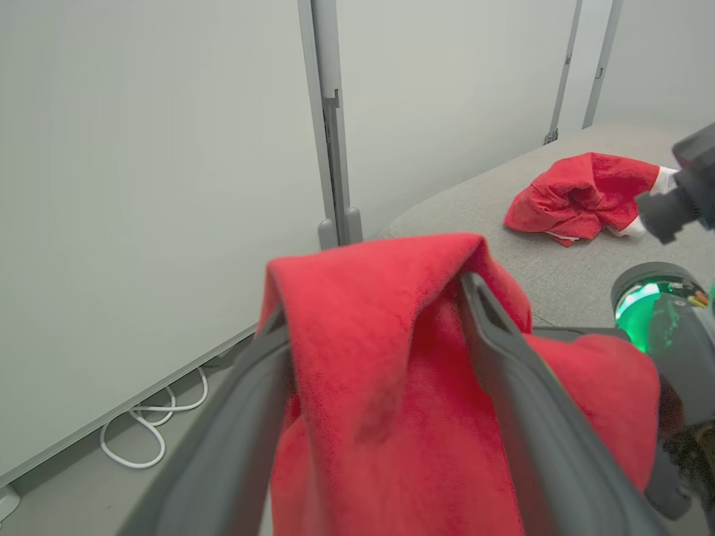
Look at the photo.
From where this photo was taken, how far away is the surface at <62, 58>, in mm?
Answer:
Estimated at 443mm.
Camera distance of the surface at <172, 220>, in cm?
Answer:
It's roughly 60.6cm from the lens.
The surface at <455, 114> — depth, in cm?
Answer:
I'd estimate 95.3cm.
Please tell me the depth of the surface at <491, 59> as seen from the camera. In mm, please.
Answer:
The surface at <491, 59> sits about 949mm away.
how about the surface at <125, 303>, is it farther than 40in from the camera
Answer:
No
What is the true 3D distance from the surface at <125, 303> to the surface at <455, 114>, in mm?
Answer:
I get 858mm.
